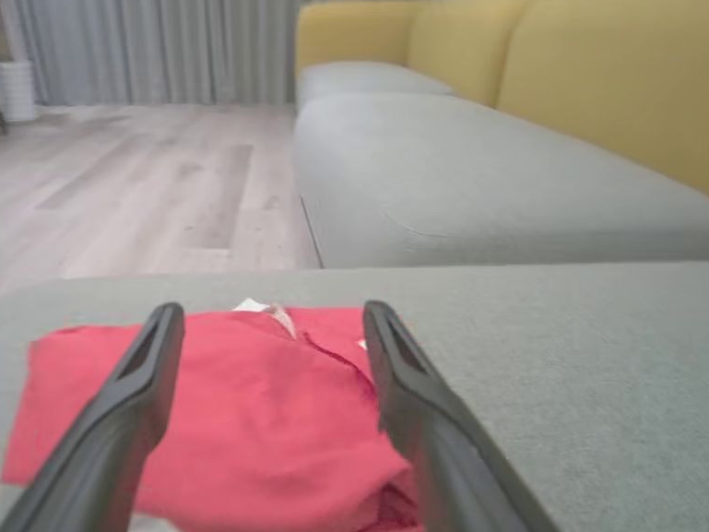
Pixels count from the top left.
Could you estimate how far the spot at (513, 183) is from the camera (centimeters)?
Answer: Its depth is about 72.2 centimeters.
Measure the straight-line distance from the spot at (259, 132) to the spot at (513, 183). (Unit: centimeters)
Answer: approx 203.1 centimeters
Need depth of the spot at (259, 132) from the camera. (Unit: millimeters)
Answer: About 2498 millimeters from the camera.
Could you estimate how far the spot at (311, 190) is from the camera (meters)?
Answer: The depth is 1.094 meters.
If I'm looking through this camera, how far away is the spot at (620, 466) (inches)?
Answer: Depth: 9.5 inches.
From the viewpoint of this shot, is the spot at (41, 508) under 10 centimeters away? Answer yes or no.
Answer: Yes
